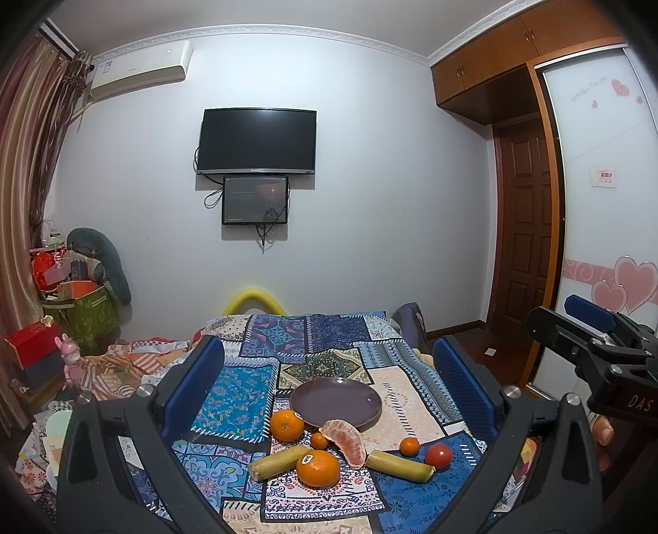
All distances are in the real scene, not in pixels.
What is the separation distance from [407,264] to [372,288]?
12.85 inches

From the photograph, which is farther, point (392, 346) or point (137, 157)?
point (137, 157)

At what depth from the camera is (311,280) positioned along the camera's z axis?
1.647 m

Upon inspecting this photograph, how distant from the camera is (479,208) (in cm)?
197.7

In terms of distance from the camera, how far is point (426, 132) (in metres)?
1.716

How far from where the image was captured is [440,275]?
194.0 centimetres

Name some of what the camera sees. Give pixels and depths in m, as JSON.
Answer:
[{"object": "red tomato", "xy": [438, 456], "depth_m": 0.299}, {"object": "TV", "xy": [257, 142], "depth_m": 1.348}, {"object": "empty purple plate", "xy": [335, 401], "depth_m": 0.497}, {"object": "patchwork cloth", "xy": [235, 401], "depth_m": 0.463}]

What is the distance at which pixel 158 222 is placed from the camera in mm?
1309

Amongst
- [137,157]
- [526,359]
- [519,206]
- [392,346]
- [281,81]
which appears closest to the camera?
[392,346]

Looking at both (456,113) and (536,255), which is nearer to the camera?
(536,255)

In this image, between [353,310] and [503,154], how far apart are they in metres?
1.960

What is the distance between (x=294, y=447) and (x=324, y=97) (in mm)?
1845

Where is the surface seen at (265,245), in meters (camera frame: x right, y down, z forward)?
(-0.397, -0.118, 1.532)

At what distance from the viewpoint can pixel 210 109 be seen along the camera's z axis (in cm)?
122.4

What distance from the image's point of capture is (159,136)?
1.213 meters

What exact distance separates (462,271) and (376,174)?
1136mm

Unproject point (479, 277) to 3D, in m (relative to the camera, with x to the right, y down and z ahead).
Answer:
(1.413, 0.119, 2.099)

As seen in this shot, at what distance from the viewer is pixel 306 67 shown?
4.571ft
